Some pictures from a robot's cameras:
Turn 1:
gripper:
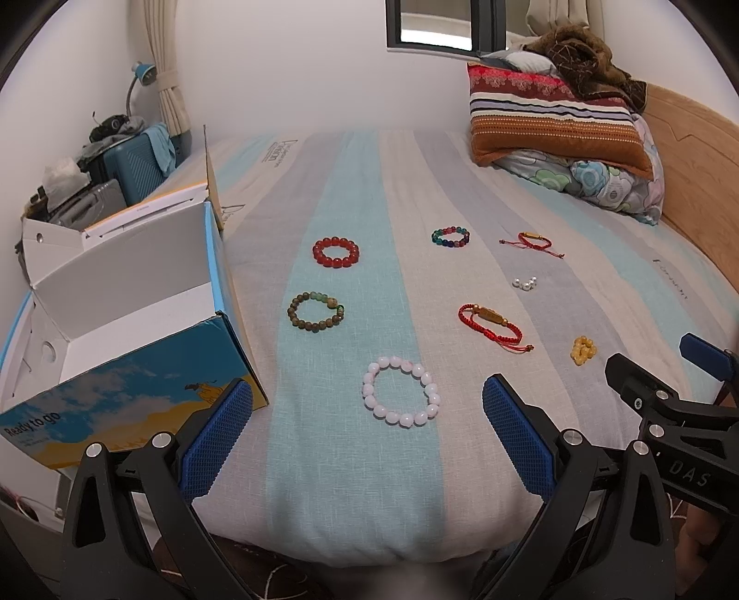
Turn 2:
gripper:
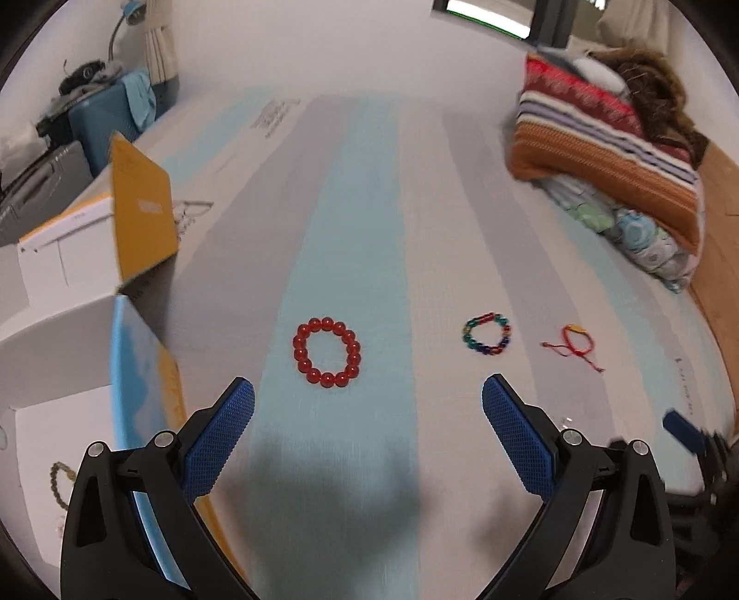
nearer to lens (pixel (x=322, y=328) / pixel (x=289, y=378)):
pixel (x=289, y=378)
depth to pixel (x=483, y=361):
11.6 inches
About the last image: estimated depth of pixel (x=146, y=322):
10.2 inches
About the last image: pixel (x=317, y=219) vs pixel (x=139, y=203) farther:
pixel (x=317, y=219)
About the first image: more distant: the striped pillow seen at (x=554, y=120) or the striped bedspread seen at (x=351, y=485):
the striped pillow
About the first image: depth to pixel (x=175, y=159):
38.5 inches
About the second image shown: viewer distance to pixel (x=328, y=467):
8.2 inches
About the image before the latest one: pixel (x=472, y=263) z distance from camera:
15.3 inches
